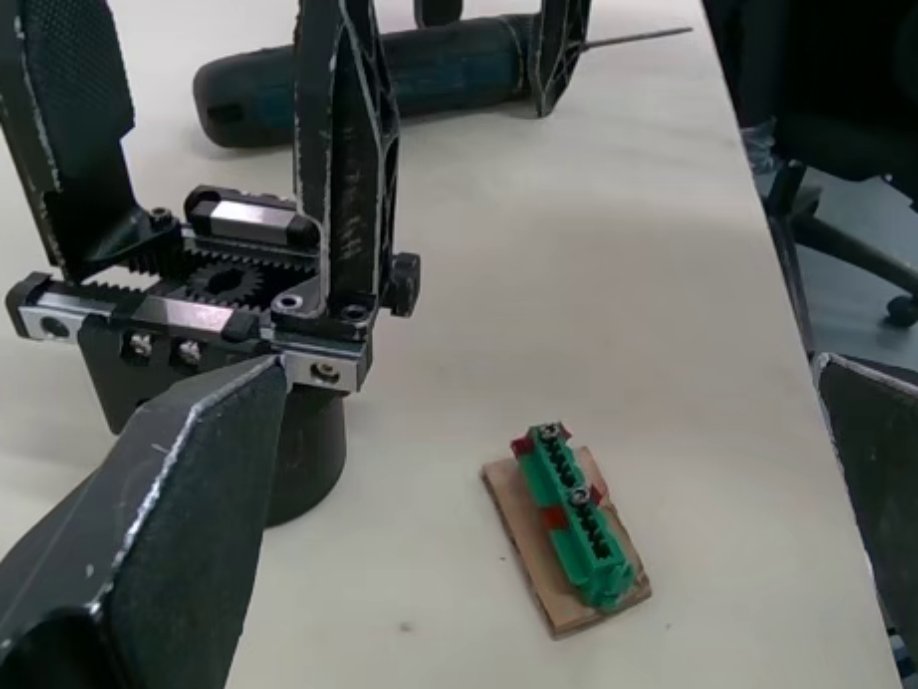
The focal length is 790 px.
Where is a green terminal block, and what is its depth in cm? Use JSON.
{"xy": [598, 564], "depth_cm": 17.6}
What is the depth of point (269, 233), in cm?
18.1
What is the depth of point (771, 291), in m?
0.283
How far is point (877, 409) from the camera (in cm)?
8.6
